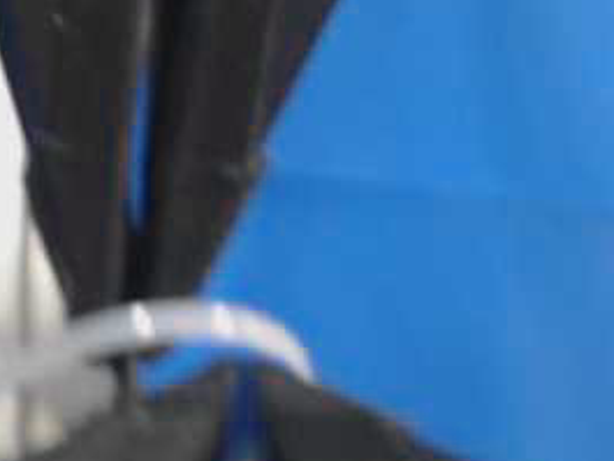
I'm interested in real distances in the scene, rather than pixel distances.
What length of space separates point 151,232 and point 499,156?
152mm

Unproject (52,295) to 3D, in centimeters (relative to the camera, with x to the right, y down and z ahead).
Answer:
(-4.4, 1.1, 25.1)

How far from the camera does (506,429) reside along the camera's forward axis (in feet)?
0.924

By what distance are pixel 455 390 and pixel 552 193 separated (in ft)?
0.202

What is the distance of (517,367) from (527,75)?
3.34 inches

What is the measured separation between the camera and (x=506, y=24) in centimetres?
35.9

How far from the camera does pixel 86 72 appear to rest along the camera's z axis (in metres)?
0.176

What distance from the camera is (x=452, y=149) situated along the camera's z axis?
32.8cm

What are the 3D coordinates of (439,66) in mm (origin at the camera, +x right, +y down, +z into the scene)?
(30, -37, 344)

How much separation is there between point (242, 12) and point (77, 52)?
2.1 cm

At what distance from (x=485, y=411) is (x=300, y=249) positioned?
0.163 feet

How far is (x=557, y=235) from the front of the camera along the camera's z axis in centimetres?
31.8

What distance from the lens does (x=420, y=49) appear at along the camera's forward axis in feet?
1.134

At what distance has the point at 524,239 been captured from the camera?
0.315 metres

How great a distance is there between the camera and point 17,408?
0.759 ft

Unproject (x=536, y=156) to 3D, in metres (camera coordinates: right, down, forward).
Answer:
(0.051, -0.016, 0.333)

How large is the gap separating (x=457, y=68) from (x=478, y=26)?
17 millimetres

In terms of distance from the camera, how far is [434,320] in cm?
29.5
